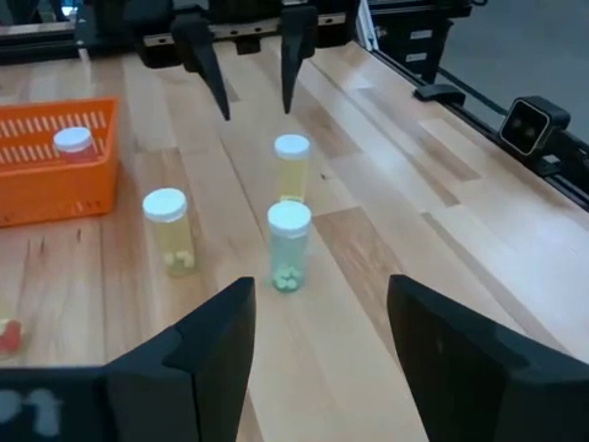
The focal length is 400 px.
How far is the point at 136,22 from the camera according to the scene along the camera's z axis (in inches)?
12.04

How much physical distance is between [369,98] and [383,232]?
242 mm

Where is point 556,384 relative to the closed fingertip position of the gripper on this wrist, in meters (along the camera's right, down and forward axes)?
(0.023, 0.000, -0.062)

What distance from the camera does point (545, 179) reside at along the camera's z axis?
0.378m

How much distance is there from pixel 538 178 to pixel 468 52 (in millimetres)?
2828

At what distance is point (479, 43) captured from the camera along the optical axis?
114.29 inches

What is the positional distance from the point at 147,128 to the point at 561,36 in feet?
12.006

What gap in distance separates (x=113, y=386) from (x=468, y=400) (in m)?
0.057

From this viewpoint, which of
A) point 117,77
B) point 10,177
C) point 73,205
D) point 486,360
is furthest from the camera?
point 117,77

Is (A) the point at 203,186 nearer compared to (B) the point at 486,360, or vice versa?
(B) the point at 486,360

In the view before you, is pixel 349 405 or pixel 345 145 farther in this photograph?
pixel 345 145

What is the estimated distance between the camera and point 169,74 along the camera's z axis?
0.543 m

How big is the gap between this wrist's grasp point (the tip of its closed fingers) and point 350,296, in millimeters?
170

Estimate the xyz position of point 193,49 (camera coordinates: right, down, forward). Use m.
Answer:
(-0.080, -0.135, 0.311)

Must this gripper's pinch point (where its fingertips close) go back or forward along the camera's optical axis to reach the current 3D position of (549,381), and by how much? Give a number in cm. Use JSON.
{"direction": "back", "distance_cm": 5.9}

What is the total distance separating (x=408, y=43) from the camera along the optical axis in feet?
2.445

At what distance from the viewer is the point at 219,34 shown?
335mm

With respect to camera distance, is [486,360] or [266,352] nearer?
[486,360]

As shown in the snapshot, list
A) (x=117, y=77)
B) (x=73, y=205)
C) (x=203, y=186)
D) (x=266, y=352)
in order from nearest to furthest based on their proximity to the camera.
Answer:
1. (x=266, y=352)
2. (x=73, y=205)
3. (x=203, y=186)
4. (x=117, y=77)

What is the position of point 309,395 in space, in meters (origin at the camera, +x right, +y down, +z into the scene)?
(0.008, 0.098, 0.222)

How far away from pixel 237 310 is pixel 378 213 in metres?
0.269

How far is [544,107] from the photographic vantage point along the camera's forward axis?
37.2 cm

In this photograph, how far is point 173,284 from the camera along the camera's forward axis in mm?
278

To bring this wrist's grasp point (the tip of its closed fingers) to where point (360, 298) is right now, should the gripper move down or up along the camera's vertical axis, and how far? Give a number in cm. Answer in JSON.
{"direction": "down", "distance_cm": 3.3}

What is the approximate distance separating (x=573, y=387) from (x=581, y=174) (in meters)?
0.395

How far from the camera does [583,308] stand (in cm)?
27.1

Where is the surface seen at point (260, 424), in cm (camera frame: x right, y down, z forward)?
(-1.8, 10.8, 21.0)
